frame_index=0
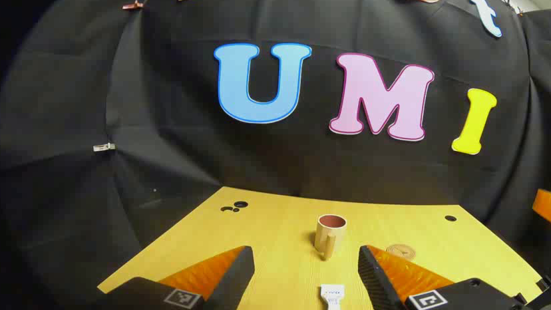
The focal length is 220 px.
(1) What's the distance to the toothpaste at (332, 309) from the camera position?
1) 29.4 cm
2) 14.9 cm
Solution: 1
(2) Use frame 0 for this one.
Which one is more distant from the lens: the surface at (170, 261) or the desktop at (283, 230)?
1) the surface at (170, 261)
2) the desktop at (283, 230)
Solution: 2
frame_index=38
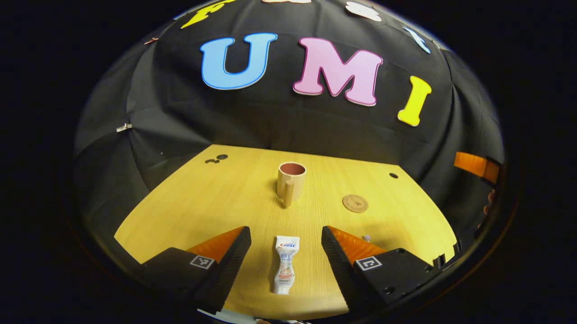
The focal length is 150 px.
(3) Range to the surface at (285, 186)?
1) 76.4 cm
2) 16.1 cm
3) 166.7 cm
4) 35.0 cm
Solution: 4
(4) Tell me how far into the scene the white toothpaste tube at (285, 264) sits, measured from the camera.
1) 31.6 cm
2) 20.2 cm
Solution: 2
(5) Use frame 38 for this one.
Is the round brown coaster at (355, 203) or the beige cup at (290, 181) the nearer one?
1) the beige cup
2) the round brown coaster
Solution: 1
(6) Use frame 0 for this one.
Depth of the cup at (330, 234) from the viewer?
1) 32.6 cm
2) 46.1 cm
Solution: 2
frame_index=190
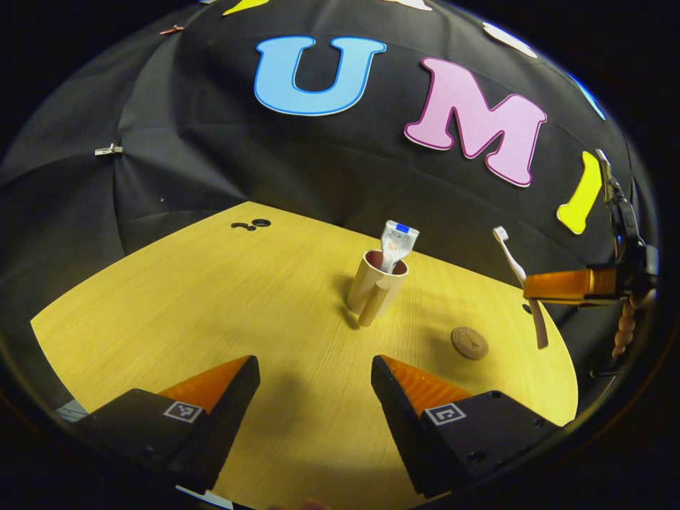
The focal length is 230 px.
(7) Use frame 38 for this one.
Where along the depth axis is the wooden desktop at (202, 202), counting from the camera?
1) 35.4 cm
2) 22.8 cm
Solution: 1
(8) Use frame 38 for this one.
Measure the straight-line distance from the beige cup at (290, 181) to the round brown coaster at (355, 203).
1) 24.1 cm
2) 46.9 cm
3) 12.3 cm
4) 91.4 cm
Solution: 1
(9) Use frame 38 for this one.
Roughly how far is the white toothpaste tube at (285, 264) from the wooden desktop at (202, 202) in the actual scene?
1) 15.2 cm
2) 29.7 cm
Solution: 2
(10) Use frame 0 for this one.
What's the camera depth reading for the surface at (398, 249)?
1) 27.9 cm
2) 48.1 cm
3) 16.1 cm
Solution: 2
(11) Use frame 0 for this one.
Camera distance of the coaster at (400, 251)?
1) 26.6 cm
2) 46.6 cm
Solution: 2
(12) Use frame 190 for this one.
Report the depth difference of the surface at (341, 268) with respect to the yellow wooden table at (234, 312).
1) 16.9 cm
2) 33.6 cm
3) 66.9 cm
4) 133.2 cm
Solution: 1
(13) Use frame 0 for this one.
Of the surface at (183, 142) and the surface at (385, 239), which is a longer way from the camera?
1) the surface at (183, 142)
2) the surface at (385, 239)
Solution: 1
